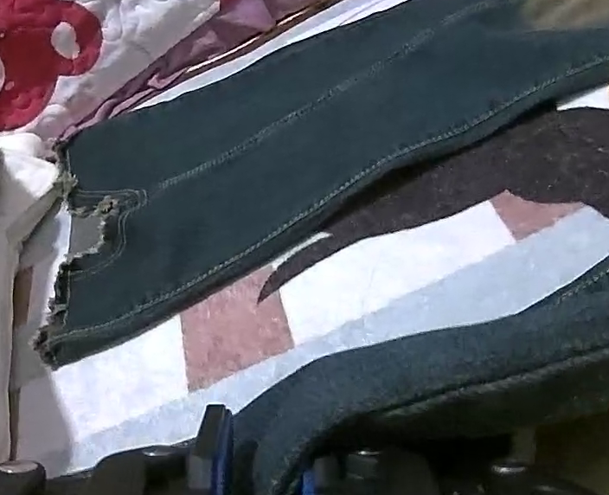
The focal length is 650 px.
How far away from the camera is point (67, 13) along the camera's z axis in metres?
0.59

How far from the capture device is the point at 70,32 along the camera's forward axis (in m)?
0.60

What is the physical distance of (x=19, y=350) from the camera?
18.88 inches

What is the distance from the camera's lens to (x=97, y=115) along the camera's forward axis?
2.175ft

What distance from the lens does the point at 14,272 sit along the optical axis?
0.53m

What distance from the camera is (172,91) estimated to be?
2.121ft

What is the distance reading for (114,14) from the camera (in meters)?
0.59

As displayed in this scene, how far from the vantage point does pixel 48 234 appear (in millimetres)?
574

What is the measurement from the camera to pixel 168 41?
620 mm
